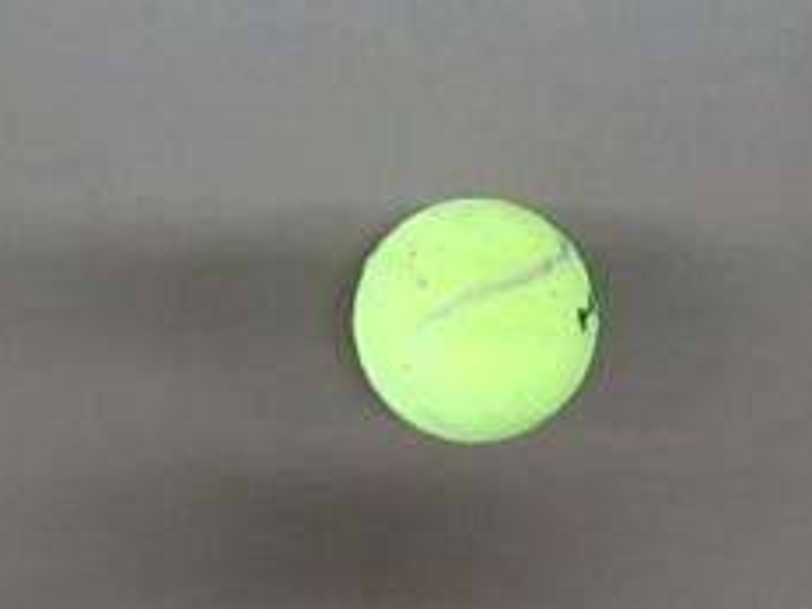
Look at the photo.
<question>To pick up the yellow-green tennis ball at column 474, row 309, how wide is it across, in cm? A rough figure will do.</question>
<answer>6 cm</answer>
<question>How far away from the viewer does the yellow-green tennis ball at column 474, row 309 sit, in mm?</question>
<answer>334 mm</answer>
